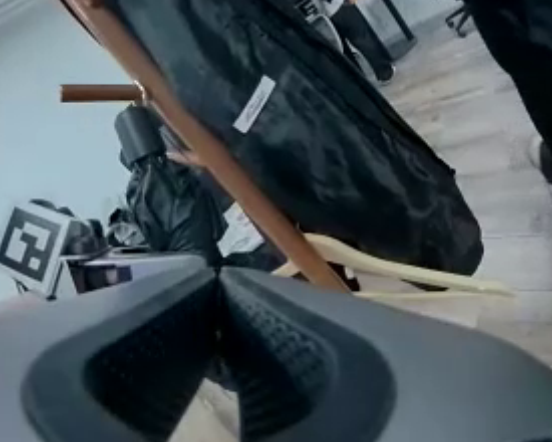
How far is the rack located at x=129, y=51 away from point x=155, y=181? A rough figure will do.
0.14 m.
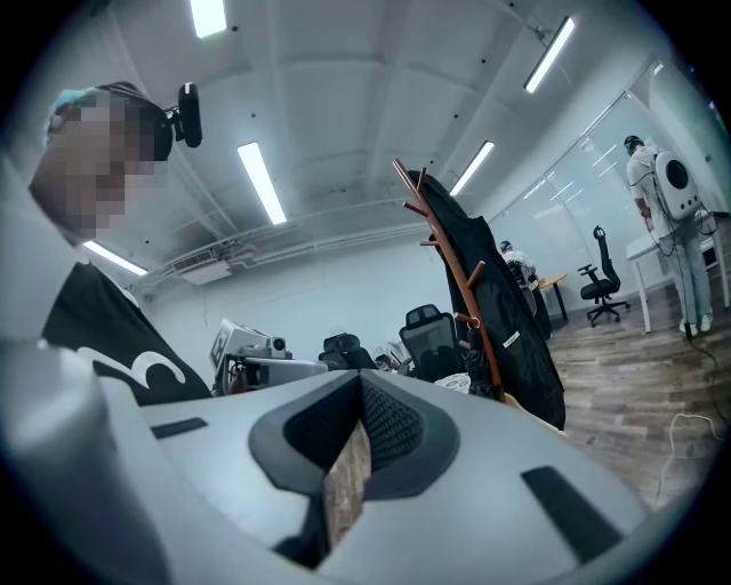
How far is point x=449, y=353 away from point x=499, y=234? A rough figure will do.
3.48 m.
